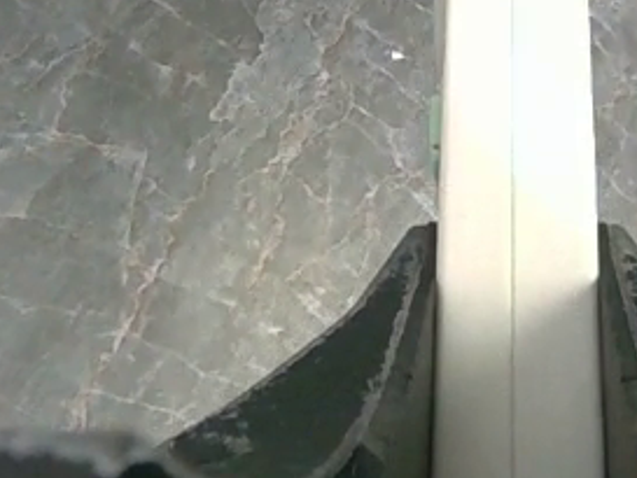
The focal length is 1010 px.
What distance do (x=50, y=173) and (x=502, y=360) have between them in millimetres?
198

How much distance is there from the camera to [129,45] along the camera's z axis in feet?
0.969

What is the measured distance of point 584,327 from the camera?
113mm

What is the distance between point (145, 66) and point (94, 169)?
0.105ft

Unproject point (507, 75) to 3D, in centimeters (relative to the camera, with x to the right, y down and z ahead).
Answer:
(2.4, -2.1, 12.6)

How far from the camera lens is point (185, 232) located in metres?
0.296

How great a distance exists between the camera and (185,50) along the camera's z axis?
300 mm

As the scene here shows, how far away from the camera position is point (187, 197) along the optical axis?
297mm

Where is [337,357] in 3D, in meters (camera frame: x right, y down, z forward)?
(0.002, 0.011, 0.099)

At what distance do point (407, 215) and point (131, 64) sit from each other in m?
0.091

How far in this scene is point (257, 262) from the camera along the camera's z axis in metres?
0.301

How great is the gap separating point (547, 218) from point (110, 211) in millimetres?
190

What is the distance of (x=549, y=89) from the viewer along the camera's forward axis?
12.5 cm

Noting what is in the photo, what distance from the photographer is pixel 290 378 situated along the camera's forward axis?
95mm

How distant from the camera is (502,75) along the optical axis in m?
0.127

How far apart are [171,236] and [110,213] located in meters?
0.017

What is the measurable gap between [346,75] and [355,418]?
238mm

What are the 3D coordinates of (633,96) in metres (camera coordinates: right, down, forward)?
(0.111, -0.050, 0.344)
